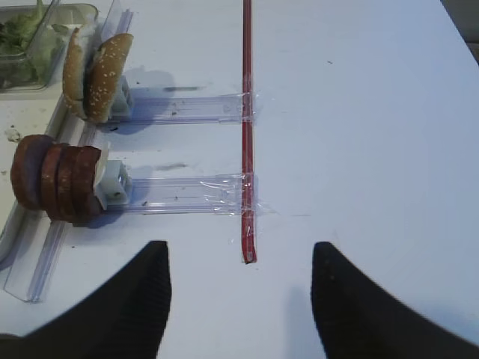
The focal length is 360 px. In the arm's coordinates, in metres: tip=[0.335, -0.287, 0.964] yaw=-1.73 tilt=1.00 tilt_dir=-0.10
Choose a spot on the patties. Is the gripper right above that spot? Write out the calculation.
Patties: pixel (60, 186)
Spot straight below the gripper: (258, 352)
Gap right in the picture ≈ -0.141 m
Gap up in the picture ≈ 0.104 m
Picture right, in the arm's axes = (cos(yaw), sin(yaw)) = (cos(-1.73), sin(-1.73)) = (-0.159, -0.987)
Picture up, in the arm's axes = (-sin(yaw), cos(yaw)) = (0.987, -0.159)
Move = gap right * picture right + gap up * picture up = -0.141 * (-0.159, -0.987) + 0.104 * (0.987, -0.159) = (0.125, 0.123) m
Goal = tip + move = (0.335, -0.287) + (0.125, 0.123) = (0.460, -0.164) m
Length of the move = sqrt(0.125^2 + 0.123^2) = 0.175 m
Lined up (within 0.02 m)? 0.175 >= 0.02, so no
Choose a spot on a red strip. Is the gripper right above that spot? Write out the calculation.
Red strip: pixel (247, 134)
Spot straight below the gripper: (258, 352)
Gap right in the picture ≈ -0.007 m
Gap up in the picture ≈ 0.199 m
Picture right, in the arm's axes = (cos(yaw), sin(yaw)) = (cos(-1.73), sin(-1.73)) = (-0.159, -0.987)
Picture up, in the arm's axes = (-sin(yaw), cos(yaw)) = (0.987, -0.159)
Move = gap right * picture right + gap up * picture up = -0.007 * (-0.159, -0.987) + 0.199 * (0.987, -0.159) = (0.198, -0.025) m
Goal = tip + move = (0.335, -0.287) + (0.198, -0.025) = (0.533, -0.312) m
Length of the move = sqrt(0.198^2 + (-0.025)^2) = 0.200 m
Lined up (within 0.02 m)? 0.200 >= 0.02, so no
